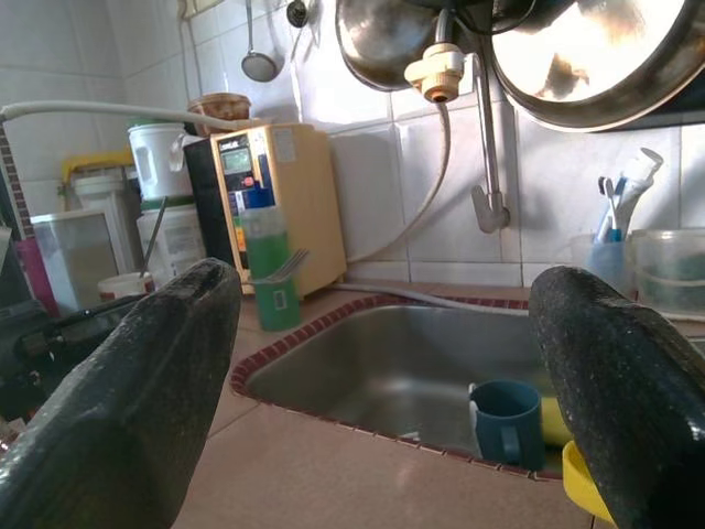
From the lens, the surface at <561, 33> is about 50.2 cm away.
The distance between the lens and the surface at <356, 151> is 78.5 cm.
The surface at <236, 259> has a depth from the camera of 75.9 cm.
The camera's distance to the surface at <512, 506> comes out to 26.4 cm.
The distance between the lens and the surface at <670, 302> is 47.3 cm.
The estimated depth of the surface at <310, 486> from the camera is 30.4 cm.
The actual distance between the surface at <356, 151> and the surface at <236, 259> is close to 28.1 cm.
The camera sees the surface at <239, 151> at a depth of 69.5 cm.
